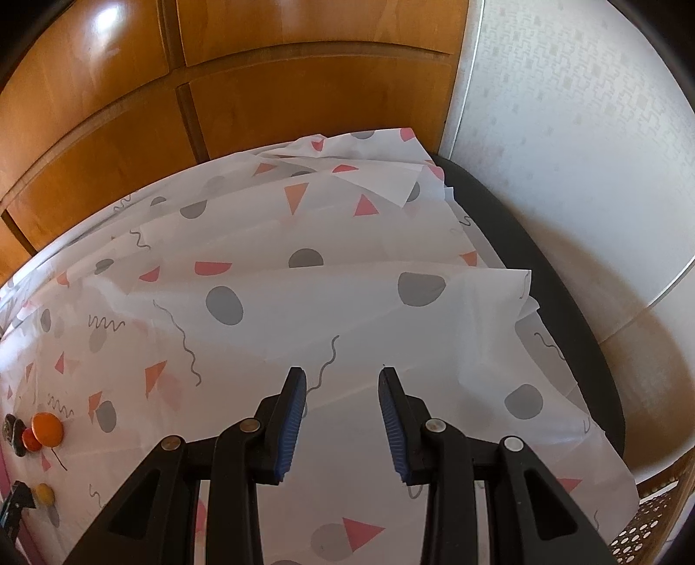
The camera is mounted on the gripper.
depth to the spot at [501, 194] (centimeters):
32.6
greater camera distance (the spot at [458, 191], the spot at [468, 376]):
spot at [458, 191]
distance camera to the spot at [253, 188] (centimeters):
24.2
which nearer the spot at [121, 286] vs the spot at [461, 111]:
spot at [121, 286]
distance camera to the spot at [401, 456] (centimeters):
7.2
